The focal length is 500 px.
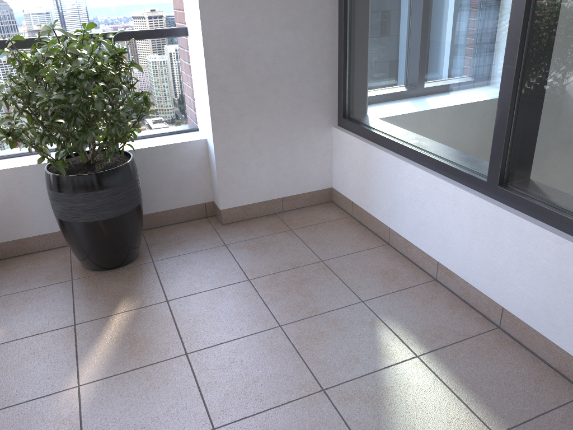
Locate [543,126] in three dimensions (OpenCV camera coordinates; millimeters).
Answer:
(888, -304, 1713)

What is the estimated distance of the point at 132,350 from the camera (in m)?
1.98

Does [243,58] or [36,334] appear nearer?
[36,334]

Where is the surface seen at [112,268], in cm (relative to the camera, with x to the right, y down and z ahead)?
(-89, 28, 255)

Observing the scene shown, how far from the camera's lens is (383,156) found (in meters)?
2.57

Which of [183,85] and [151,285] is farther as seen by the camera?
[183,85]

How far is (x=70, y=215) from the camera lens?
92.4 inches

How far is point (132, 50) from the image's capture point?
275 centimetres

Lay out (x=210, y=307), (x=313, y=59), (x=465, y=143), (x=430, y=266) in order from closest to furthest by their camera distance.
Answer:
1. (x=465, y=143)
2. (x=210, y=307)
3. (x=430, y=266)
4. (x=313, y=59)

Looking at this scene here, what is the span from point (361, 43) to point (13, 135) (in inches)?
69.7

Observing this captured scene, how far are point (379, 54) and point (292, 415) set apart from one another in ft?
5.86

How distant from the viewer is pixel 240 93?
273cm

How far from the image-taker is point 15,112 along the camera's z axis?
2186mm

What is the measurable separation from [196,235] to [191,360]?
3.52 feet

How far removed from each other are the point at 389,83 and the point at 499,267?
1077mm

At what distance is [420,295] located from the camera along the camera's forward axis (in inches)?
88.5

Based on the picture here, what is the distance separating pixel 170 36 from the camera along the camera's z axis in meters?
2.78

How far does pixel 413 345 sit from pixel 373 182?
3.40ft

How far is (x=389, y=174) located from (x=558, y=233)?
99 cm

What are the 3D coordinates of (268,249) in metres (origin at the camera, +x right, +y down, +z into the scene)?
(-0.10, 0.19, 2.69)

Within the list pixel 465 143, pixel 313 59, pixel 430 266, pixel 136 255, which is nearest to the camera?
pixel 465 143

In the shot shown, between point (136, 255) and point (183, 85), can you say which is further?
point (183, 85)

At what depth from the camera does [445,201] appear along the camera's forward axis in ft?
7.16
